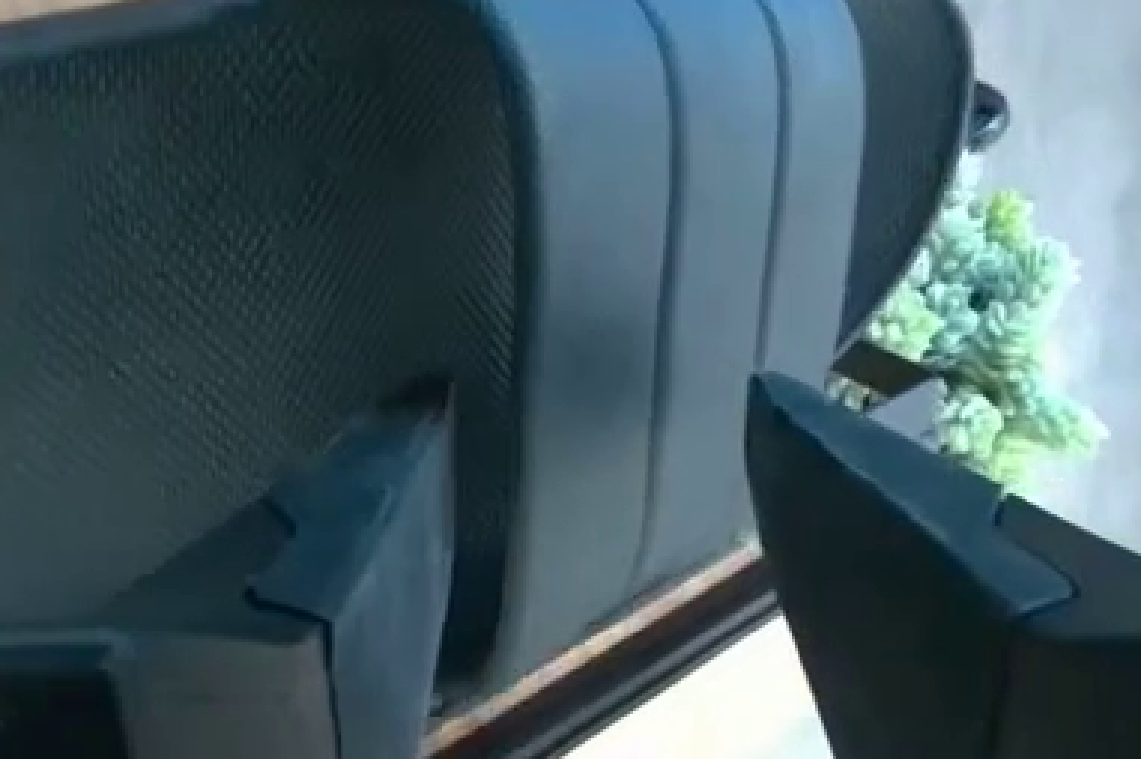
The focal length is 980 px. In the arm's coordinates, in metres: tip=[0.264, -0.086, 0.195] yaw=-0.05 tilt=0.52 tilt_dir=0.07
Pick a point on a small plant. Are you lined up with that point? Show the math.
Small plant: at (966, 315)
Going straight down, the gripper lands at: (594, 388)
Offset right in the image ≈ 0.195 m
Offset up in the image ≈ -0.058 m, ignoring height (the point only appears above the landing spot because of the viewpoint)
Image right, in the arm's axes = (cos(yaw), sin(yaw)) = (cos(-0.05), sin(-0.05)) = (0.999, -0.050)
Image up, in the arm's axes = (-sin(yaw), cos(yaw)) = (0.050, 0.999)
Move = offset right × image right + offset up × image up = 0.195 × (0.999, -0.050) + (-0.058) × (0.050, 0.999) = (0.192, -0.068) m
Target = tip + move = (0.264, -0.086) + (0.192, -0.068) = (0.456, -0.154) m
Length of the move = √(0.192² + (-0.068)²) = 0.204 m
Lined up (within 0.02 m)? 0.204 ≥ 0.02, so no
